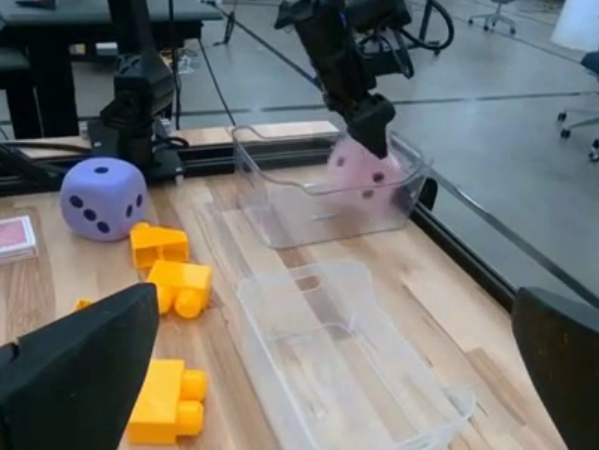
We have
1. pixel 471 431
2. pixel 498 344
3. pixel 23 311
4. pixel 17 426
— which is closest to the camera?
pixel 17 426

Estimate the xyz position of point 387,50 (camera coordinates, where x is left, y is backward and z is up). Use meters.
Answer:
(-0.107, -0.593, 0.213)

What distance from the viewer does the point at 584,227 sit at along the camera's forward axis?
2586mm

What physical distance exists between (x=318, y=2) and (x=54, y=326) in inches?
21.04

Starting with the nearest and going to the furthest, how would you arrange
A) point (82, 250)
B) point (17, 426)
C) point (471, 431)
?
1. point (17, 426)
2. point (471, 431)
3. point (82, 250)

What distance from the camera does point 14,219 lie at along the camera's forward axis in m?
0.598

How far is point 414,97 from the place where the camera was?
13.385 feet

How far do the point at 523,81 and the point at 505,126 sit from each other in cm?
141.6

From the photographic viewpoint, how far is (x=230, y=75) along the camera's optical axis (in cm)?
404.7

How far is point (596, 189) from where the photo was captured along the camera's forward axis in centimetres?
300.3

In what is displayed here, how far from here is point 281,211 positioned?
623mm

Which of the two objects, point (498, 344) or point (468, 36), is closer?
point (498, 344)

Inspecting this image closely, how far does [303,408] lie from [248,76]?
12.812ft

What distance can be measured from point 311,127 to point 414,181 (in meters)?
0.349

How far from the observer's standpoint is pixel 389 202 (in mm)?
692

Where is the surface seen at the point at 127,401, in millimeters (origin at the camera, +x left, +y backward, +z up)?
(33, -92, -34)

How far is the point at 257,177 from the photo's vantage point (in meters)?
0.616

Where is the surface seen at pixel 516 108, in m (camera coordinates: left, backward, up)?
(-1.840, -4.139, 0.991)

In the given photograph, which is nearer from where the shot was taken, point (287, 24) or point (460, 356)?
point (460, 356)

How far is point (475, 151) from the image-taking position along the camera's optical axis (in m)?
3.287

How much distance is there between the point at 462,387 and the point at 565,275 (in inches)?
78.71

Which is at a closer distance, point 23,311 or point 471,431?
point 471,431
